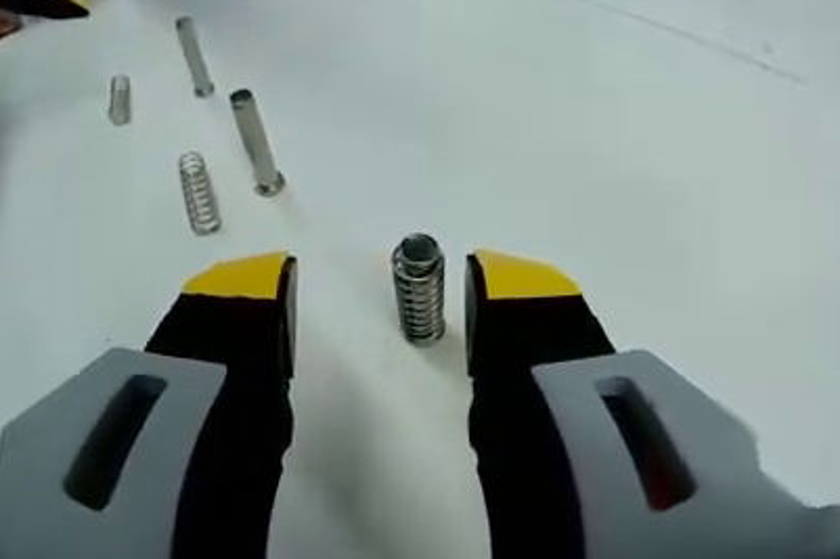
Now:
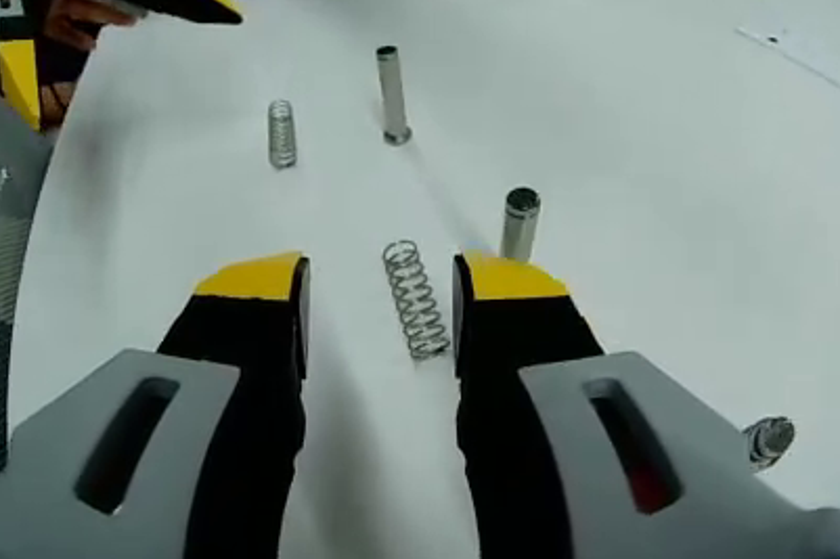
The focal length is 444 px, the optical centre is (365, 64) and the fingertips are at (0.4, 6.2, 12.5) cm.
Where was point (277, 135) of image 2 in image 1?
[116, 102]
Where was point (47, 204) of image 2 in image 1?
out of view
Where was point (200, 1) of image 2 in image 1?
[56, 1]
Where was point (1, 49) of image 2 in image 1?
out of view
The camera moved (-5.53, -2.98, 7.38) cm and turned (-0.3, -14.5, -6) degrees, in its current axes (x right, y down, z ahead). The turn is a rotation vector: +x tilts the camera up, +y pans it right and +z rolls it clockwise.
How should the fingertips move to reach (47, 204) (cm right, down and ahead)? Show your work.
Same point in image 1: out of view, so can't triangulate
Depth ≈ 22.6 cm
Right of the camera ≈ -21.0 cm
Down from the camera ≈ 9.2 cm
From the fingertips = (right, down, depth) − fingertips = (-21.0, 9.2, 22.6) − (0.4, 6.2, 12.5) = (-21.4, 3.0, 10.1) cm
Would closing now pinch that exact spot? no
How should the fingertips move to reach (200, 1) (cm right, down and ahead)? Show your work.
Same point in image 1: (56, 1)
Lens distortion: too large to triangulate
Depth ≈ 28.0 cm
Right of the camera ≈ -11.0 cm
Down from the camera ≈ -4.2 cm
From the fingertips = (right, down, depth) − fingertips = (-11.0, -4.2, 28.0) − (0.4, 6.2, 12.5) = (-11.4, -10.4, 15.5) cm
Would closing now pinch that exact spot? no
